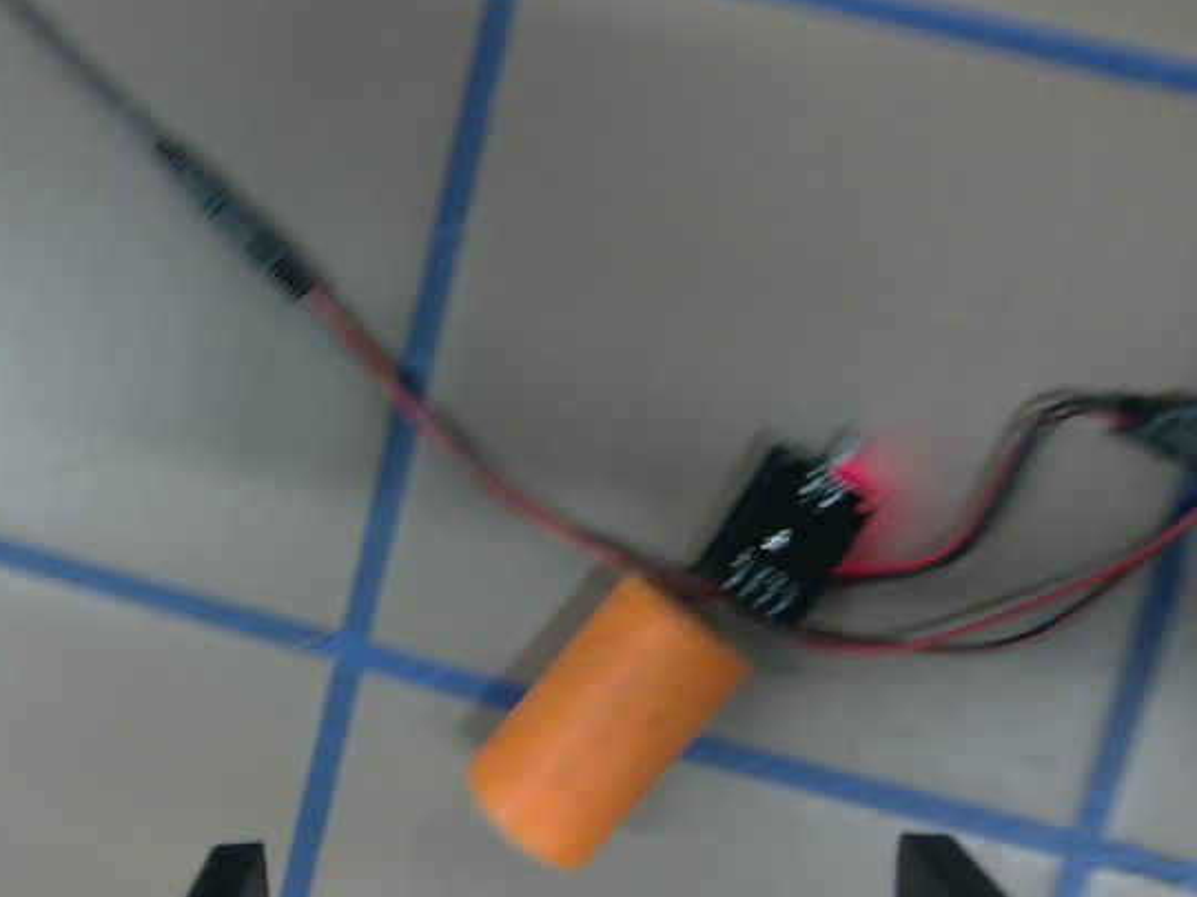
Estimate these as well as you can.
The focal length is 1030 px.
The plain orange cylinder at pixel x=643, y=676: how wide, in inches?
My estimate is 1.6 inches.

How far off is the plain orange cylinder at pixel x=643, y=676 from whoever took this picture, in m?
I'd estimate 0.273 meters.

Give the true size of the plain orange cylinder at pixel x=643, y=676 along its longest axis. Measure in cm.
About 8.1 centimeters, I think.

